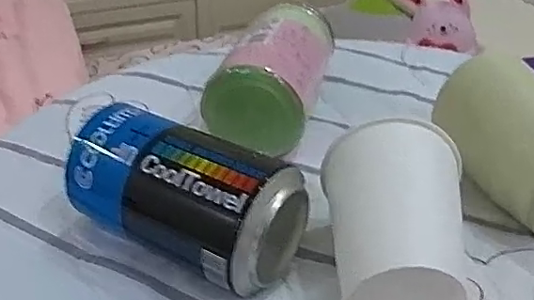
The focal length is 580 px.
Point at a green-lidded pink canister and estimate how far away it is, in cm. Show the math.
Location: (259, 94)
Edge pixels: (226, 57), (318, 91)
Size in pixels = √((318 - 226)² + (91 - 57)²) = 98 px
Real size ≈ 6.0 cm
Depth = focal length · real size / size in pixels = 580 · 6.0 / 98 = 35.5 cm
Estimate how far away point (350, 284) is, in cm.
22.4
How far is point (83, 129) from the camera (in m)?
0.281
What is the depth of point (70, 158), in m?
0.280
